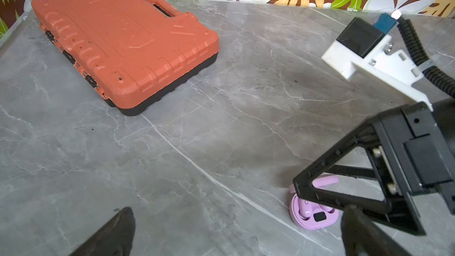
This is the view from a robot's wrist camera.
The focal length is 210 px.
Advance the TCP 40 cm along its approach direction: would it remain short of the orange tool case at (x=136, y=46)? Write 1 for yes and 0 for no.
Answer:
0
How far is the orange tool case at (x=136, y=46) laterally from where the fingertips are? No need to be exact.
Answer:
Looks like 15 cm left.
